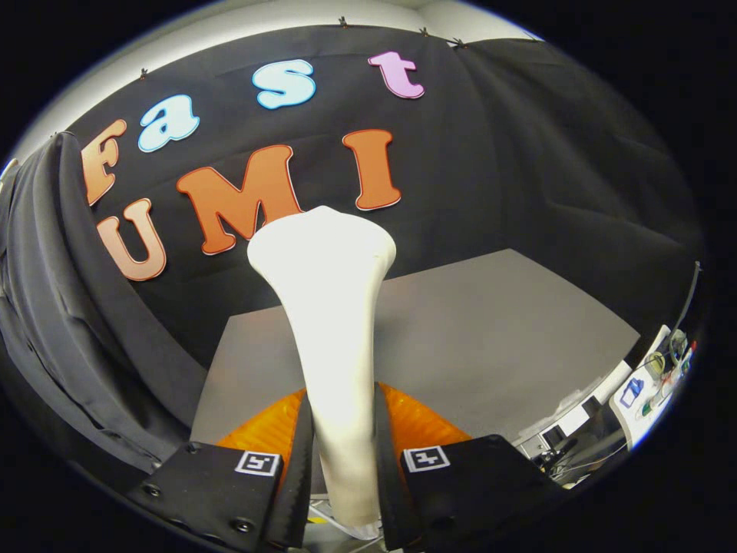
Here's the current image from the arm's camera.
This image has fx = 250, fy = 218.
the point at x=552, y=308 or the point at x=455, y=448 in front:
point at x=455, y=448
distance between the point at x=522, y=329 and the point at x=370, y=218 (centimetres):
74.0
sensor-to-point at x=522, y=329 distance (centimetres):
25.9
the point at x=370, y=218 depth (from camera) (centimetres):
90.4
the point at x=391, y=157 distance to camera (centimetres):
81.4
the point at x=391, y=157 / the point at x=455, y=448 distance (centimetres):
94.0
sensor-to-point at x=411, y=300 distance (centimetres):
34.5
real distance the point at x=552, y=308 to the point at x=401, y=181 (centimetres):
75.4
